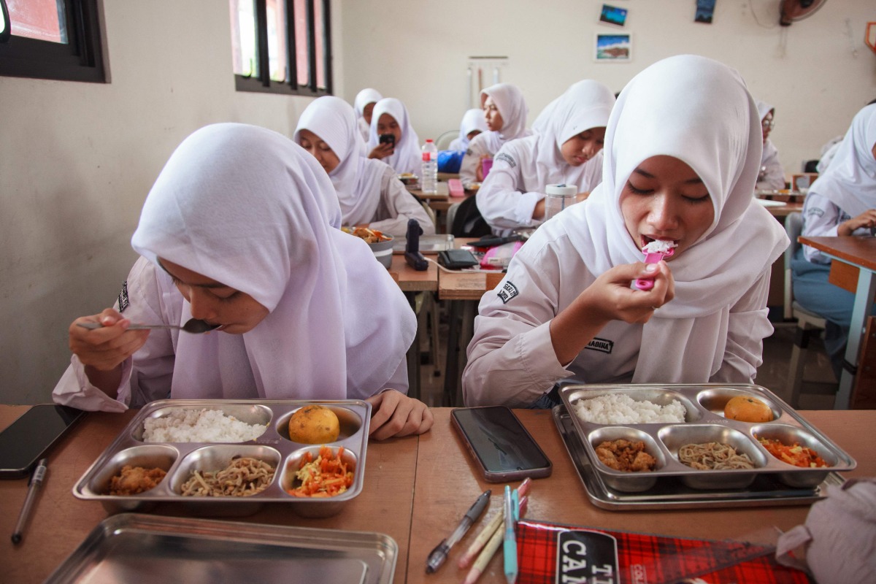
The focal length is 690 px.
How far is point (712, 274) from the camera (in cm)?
87.6
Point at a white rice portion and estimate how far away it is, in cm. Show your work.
Position in the image: (198, 427)
Opposite edges: (143, 426), (266, 428)
Size in the image = √((266 - 143)² + (428 - 426)²) = 123 px
Actual size ≈ 12.7 cm
Distance = focal length · actual size / size in the image = 690 · 12.7 / 123 = 71.2 cm
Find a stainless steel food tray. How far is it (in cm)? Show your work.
Position in the image: (223, 457)
Opposite edges: (78, 481), (367, 444)
Size in the image = √((367 - 78)² + (481 - 444)²) = 291 px
Actual size ≈ 28.1 cm
Distance = focal length · actual size / size in the image = 690 · 28.1 / 291 = 66.6 cm
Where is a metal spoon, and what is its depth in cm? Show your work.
Position in the image: (187, 328)
Opposite edges: (78, 324), (218, 325)
Size in the image = √((218 - 78)² + (325 - 324)²) = 140 px
Actual size ≈ 15.1 cm
Distance = focal length · actual size / size in the image = 690 · 15.1 / 140 = 74.4 cm
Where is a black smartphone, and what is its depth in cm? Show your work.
Position in the image: (500, 444)
Opposite edges: (455, 409), (542, 477)
Size in the image = √((542 - 455)² + (477 - 409)²) = 110 px
Actual size ≈ 11.3 cm
Distance = focal length · actual size / size in the image = 690 · 11.3 / 110 = 70.9 cm
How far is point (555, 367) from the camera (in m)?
0.810
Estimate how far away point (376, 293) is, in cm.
90.7
